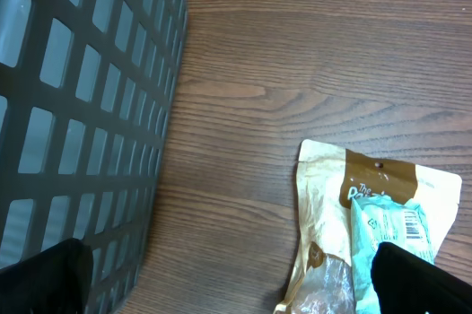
The Euclidean distance from the gripper fingertips to the teal packet is 8 inches.
